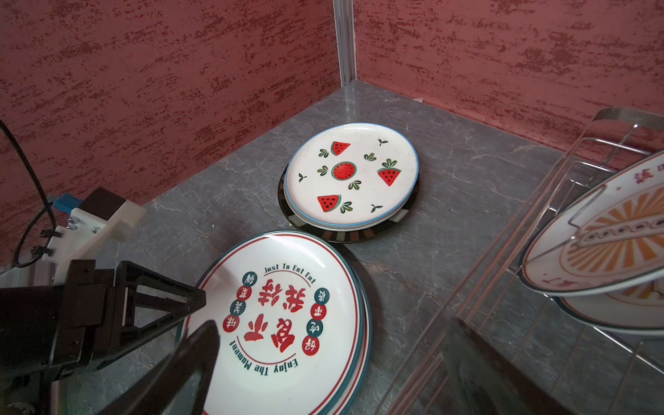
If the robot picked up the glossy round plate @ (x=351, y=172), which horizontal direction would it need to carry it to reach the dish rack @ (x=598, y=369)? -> Right.
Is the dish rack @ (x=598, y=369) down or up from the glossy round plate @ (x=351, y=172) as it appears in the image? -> Down.
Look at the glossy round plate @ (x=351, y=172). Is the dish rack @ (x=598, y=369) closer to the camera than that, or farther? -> Closer.
